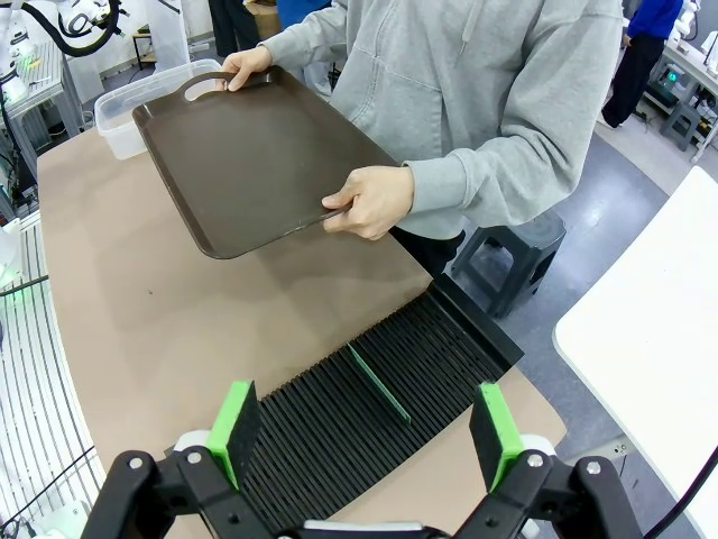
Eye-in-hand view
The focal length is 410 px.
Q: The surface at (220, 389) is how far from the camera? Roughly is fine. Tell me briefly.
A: It's about 528 mm away.
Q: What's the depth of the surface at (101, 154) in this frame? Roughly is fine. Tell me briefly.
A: 796 mm, roughly.
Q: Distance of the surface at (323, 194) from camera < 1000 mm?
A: yes
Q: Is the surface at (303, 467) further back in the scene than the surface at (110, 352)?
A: no
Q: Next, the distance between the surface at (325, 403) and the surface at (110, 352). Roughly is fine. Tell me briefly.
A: About 350 mm, straight-line.
